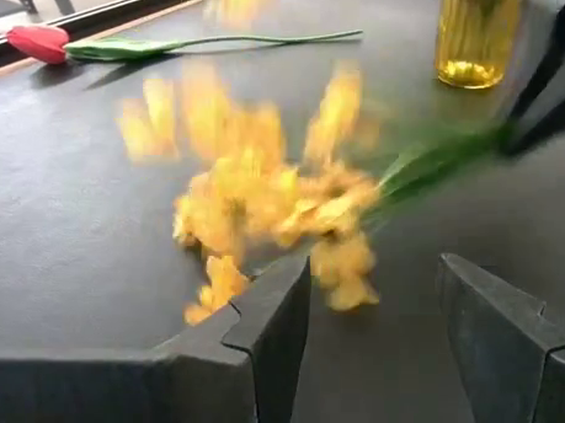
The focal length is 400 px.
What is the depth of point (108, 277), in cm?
19.7
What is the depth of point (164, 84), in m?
0.354
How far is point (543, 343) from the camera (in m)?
0.062
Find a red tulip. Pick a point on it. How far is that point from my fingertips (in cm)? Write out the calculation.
Where the fingertips would meet: at (379, 274), depth ≈ 11.0 cm
Red tulip: at (40, 41), depth ≈ 36.7 cm
Ahead = object depth - fingertip depth = 36.7 - 11.0 = 25.7 cm
Right of the fingertips ≈ -29.1 cm
Down from the fingertips ≈ -17.2 cm
Straight-line distance = √(ahead² + right² + down²) = √(25.7² + (-29.1)² + (-17.2)²) = 42.5 cm
